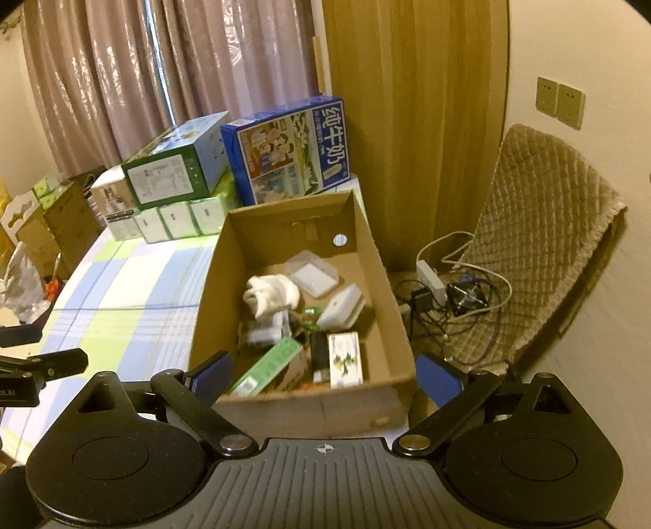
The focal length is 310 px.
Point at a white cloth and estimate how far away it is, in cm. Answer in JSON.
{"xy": [271, 299], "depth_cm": 44.6}
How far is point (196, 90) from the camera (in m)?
1.283
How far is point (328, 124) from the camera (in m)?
0.653
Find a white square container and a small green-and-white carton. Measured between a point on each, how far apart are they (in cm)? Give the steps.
White square container: at (342, 307), depth ≈ 40.5 cm
Small green-and-white carton: at (346, 364), depth ≈ 37.5 cm
Offset in the image plane ≈ 7.0 cm
Depth offset = 40.5 − 37.5 = 3.0 cm
Straight-line distance = √(offset in the image plane² + depth offset²) = √(7.0² + 3.0²) = 7.6 cm
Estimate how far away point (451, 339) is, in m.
0.790
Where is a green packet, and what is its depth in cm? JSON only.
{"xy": [269, 366], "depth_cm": 35.1}
